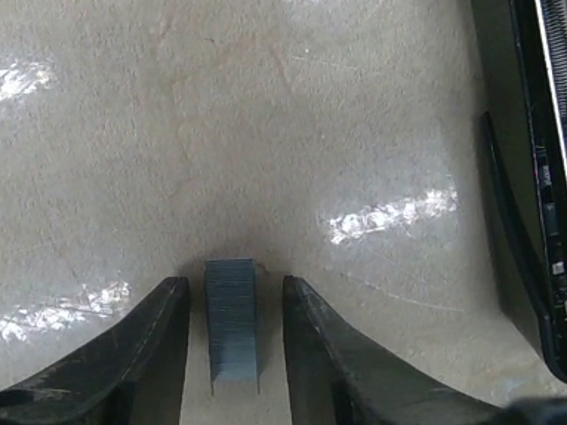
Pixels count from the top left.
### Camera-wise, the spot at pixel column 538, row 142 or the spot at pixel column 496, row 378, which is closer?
the spot at pixel column 538, row 142

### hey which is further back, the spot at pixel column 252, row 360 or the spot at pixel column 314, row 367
the spot at pixel column 252, row 360

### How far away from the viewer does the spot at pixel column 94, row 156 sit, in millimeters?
139 millimeters

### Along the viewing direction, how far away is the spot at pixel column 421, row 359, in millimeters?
162 millimeters

